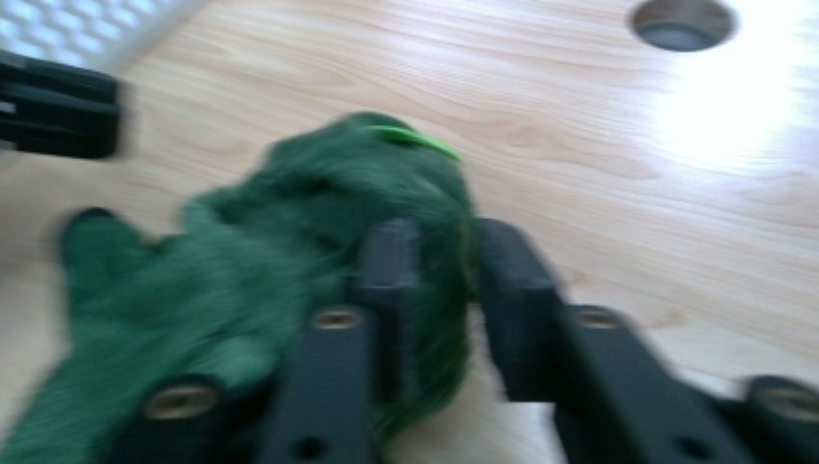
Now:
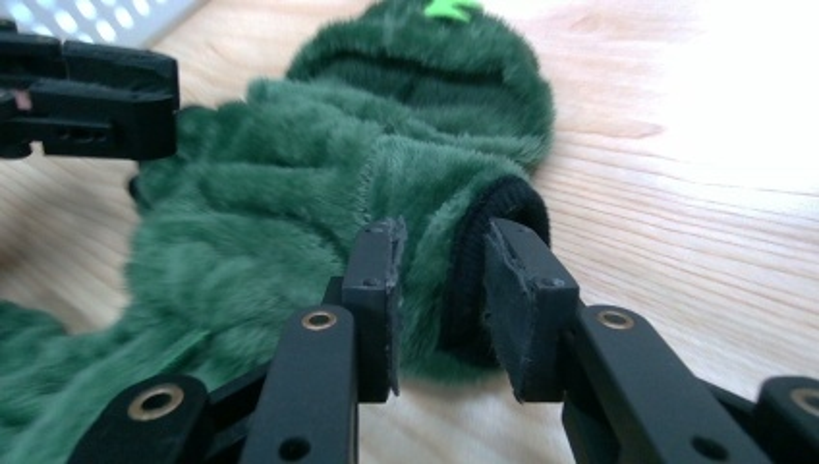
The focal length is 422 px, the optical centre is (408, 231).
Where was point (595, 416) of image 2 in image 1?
on the gripper
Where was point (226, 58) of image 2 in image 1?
[162, 128]
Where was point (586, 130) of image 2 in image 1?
hidden
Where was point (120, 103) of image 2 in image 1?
moved
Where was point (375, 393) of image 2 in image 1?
on the gripper
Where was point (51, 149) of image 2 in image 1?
moved
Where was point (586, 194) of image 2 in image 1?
hidden
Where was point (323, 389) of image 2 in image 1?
on the gripper
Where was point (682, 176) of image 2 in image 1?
hidden
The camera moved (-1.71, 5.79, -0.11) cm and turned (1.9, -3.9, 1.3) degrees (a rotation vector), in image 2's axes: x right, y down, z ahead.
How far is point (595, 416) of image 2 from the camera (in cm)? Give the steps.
In image 1: it moves with the camera, so can't triangulate
Depth ≈ 6.5 cm
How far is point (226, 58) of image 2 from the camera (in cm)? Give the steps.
In image 1: (162, 128)
Lens distortion: small
Corrected for the turn = (162, 128) rotated by (-1.9, 3.9, -1.3) degrees = (199, 151)
Parallax in y = 151 − 58 = 93 px
Pixels from centre = 151 − 231 = -80 px
Depth = (focal length × move down − pixels from centre × move ahead) ÷ parallax = (422 × 5.79 − (-80) × (-0.11)) ÷ 93 = (2443.38 − 8.8) ÷ 93 = 2434.58 ÷ 93 = 26.2 cm
